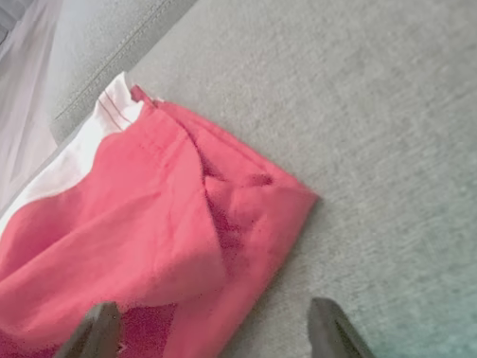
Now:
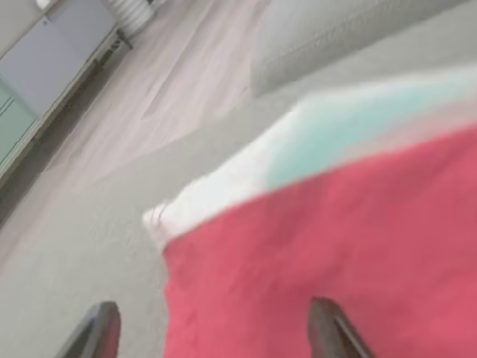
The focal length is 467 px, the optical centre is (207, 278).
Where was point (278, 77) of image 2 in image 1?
[69, 133]
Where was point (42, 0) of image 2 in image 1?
out of view
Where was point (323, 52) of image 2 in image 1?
[96, 101]
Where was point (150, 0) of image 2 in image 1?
out of view
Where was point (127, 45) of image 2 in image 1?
out of view
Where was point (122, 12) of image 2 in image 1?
out of view
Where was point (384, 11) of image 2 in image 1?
[130, 51]
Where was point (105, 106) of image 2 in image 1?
out of view
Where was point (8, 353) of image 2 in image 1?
out of view
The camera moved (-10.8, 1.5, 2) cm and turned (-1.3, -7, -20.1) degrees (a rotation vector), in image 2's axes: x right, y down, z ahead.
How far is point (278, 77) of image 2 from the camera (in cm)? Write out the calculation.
Match in image 1: (69, 133)
Lens distortion: small
Without the rotation = (69, 133) rotated by (1.3, 7, 20.1) degrees = (186, 96)
Disparity in x = 186 - 278 = -92 px
Pixels from centre = 186 - 207 = -21 px
Depth = (focal length * move right - pixels from centre * move ahead) / disparity = (467 * (-10.8) - (-21) * 2) / (-92) = (-5043.6 - (-42)) / (-92) = -5001.6 / (-92) = 54.4 cm
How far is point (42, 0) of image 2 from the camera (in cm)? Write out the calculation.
Match in image 1: out of view, so can't triangulate
Depth by eye ≈ 283.4 cm
